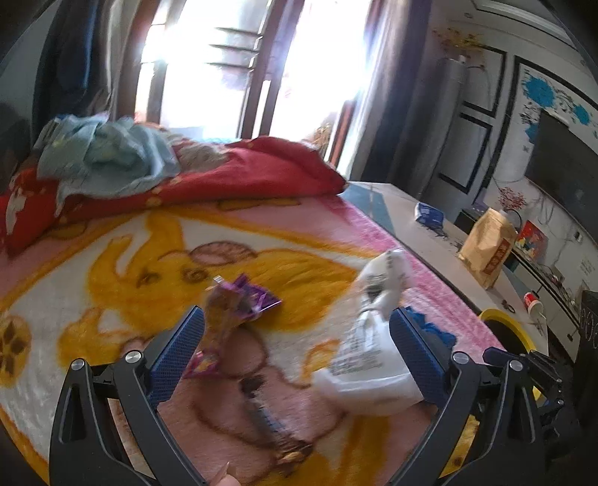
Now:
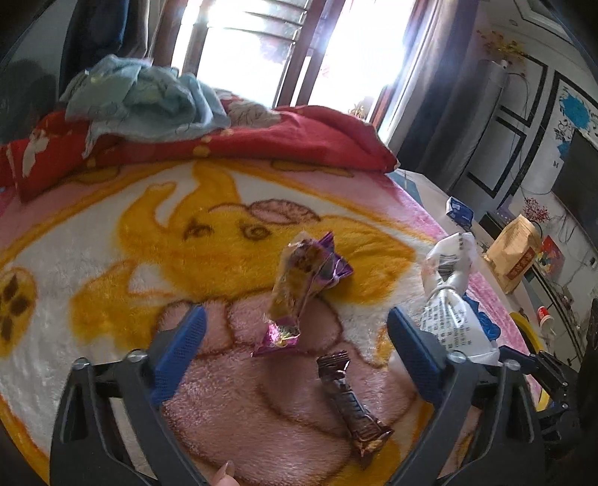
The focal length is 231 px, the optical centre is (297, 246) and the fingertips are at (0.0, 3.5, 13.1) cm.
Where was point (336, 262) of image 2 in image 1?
[261, 296]
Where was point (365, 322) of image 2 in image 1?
[292, 347]
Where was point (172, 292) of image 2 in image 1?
[129, 331]
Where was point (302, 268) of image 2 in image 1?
[219, 307]
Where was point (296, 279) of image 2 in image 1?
[215, 316]
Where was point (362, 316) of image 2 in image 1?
[289, 342]
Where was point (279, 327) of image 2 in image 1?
[205, 355]
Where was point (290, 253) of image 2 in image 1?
[207, 295]
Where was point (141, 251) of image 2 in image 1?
[105, 299]
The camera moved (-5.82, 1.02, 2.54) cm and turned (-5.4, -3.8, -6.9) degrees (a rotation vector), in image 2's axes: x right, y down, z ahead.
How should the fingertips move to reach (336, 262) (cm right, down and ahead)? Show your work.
Same point in image 1: (261, 296)
Lens distortion: small
Corrected for the turn = (261, 296) rotated by (5.4, 3.8, 6.9) degrees = (273, 270)
Parallax in x = 273 - 336 = -63 px
Pixels from centre = 273 - 297 = -24 px
Depth = (focal length * move right - pixels from centre * move ahead) / parallax = (231 * (-5.82) - (-24) * 2.54) / (-63) = (-1344.42 - (-60.96)) / (-63) = -1283.46 / (-63) = 20.4 cm
Right of the camera = (x - centre x) * depth / focal length = (336 - 297) * 20.4 / 231 = 3.4 cm
Down from the camera = (y - centre y) * depth / focal length = (262 - 246) * 20.4 / 231 = 1.4 cm
Offset = (right, down, depth) - fingertips = (3.4, 1.4, 20.4) - (0.0, 3.5, 13.1) = (3.4, -2.1, 7.3) cm
Would closing now pinch that exact spot? no
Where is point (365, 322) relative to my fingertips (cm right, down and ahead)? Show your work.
Same point in image 1: (292, 347)
Lens distortion: too large to triangulate
Depth by eye ~ 17.6 cm
Right of the camera ~ 5.6 cm
Down from the camera ~ 6.3 cm
Offset = (right, down, depth) - fingertips = (5.6, 6.3, 17.6) - (0.0, 3.5, 13.1) = (5.6, 2.8, 4.5) cm
Would closing now pinch that exact spot? no
